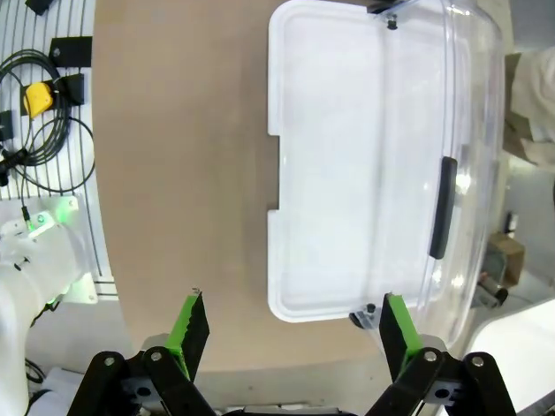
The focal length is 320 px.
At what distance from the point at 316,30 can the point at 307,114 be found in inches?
4.49

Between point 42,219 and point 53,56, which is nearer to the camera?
point 53,56

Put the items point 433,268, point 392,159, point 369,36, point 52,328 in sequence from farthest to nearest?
point 52,328 → point 433,268 → point 392,159 → point 369,36

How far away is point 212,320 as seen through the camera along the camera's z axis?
48.6cm

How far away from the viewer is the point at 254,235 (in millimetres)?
453

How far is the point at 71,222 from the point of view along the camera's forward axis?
54.3 cm

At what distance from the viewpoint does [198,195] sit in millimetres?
426

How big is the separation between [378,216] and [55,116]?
1.961 feet

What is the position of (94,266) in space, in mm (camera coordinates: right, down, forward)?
(-381, 119, 583)

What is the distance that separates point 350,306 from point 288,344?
0.424 ft

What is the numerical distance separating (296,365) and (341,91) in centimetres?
46.7

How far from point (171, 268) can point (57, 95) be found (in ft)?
1.246

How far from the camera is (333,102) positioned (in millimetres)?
406

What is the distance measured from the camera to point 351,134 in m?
0.421

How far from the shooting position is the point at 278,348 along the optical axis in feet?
1.704

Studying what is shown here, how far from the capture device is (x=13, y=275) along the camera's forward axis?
0.367 m

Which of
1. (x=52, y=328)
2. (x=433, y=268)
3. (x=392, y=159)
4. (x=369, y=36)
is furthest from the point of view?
(x=52, y=328)

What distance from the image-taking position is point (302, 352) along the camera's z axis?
0.530 metres

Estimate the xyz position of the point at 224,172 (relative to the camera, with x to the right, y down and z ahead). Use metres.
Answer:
(-0.071, -0.047, 0.422)

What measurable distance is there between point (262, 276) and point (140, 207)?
0.205 metres

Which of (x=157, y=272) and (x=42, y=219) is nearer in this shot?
(x=157, y=272)

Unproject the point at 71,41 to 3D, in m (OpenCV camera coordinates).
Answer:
(-0.377, -0.306, 0.442)
